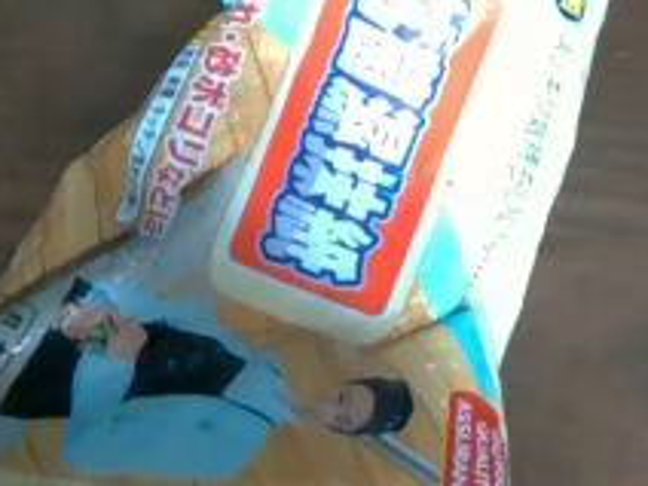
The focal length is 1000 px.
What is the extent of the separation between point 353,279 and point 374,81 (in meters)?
0.05

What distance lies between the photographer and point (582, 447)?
253mm

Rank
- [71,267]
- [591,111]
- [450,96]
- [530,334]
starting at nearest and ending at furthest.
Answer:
[71,267] < [450,96] < [530,334] < [591,111]

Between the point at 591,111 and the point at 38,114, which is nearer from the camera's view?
the point at 38,114

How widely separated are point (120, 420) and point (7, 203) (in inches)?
2.89

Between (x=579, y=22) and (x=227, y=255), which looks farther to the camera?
(x=579, y=22)

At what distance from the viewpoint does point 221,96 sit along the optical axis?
0.22m

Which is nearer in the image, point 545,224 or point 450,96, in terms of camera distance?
point 450,96

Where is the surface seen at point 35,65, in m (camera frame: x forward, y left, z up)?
(0.268, 0.074, 0.046)

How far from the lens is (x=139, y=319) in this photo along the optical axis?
215 mm

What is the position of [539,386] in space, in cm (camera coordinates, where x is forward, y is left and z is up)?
(25.7, -5.7, -3.7)

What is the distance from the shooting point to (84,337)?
0.694ft

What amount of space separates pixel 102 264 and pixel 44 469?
41mm

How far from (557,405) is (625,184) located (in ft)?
0.23

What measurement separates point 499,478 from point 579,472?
0.162 ft

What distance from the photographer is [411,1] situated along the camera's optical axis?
9.18 inches

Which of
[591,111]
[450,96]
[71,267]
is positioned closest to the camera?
[71,267]

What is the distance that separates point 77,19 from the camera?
0.28 metres

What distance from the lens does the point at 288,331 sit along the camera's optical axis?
0.741 feet

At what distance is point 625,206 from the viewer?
0.28 metres

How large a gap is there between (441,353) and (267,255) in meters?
0.04

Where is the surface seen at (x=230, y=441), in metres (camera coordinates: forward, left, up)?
(0.206, 0.018, -0.039)

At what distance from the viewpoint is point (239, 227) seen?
0.725ft
